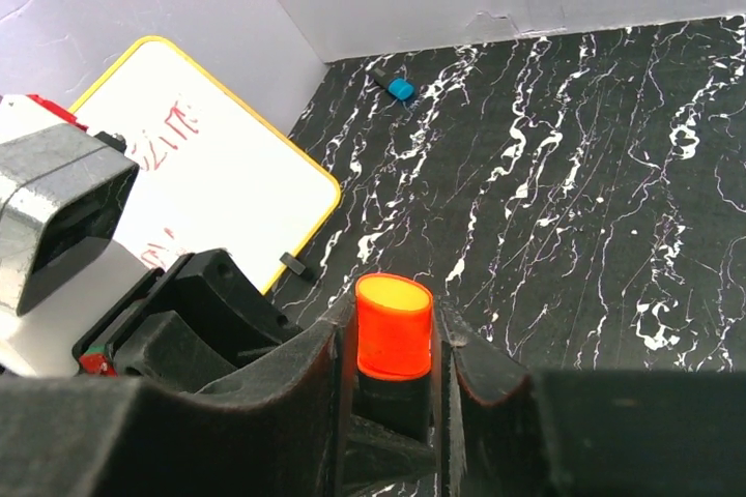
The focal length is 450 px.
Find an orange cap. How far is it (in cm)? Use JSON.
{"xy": [393, 300], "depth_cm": 14.7}
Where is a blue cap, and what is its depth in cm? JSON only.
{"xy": [399, 88], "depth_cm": 64.1}
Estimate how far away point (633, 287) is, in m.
0.378
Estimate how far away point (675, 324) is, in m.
0.350
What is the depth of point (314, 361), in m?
0.088
